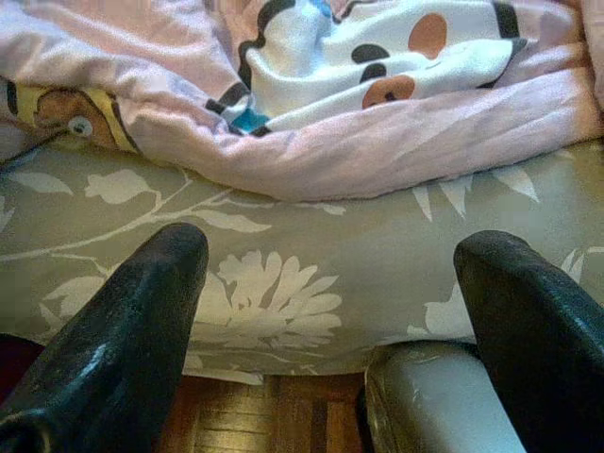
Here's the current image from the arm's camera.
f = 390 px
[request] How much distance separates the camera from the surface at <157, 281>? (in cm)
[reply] 7.1 centimetres
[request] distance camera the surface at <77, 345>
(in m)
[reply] 0.056 metres
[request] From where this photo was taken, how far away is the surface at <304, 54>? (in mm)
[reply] 241 millimetres
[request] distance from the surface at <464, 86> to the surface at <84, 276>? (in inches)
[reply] 10.3 inches
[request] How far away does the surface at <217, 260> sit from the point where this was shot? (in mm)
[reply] 237 millimetres
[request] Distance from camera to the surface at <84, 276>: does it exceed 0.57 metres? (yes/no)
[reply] no
